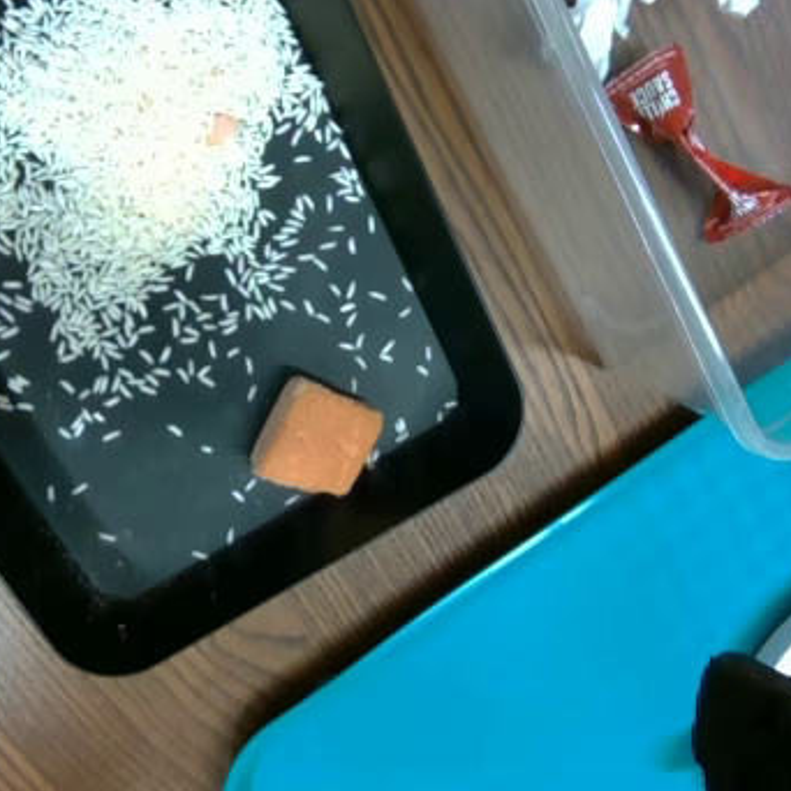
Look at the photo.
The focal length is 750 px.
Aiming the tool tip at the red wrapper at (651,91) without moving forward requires 115 mm right and 58 mm up.
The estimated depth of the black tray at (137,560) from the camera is 293 mm.
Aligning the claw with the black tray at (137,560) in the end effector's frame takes 80 mm left and 108 mm down.
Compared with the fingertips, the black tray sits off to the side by 80 mm left.
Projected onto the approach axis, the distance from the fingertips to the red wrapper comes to 232 mm.
